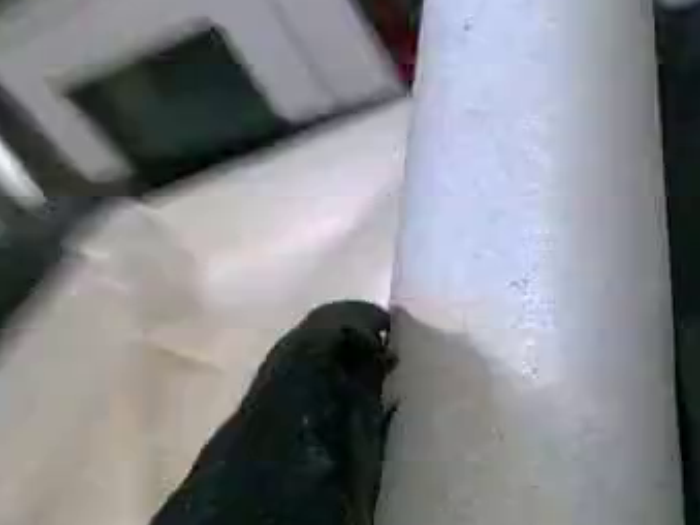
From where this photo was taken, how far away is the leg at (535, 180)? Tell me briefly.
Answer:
98 millimetres, roughly.
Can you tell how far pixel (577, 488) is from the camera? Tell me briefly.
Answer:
It's 81 millimetres away.
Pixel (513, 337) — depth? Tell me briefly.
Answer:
It's roughly 89 millimetres from the lens.
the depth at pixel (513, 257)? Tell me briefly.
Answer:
Close to 94 millimetres.
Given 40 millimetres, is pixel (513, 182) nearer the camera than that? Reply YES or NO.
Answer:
NO.
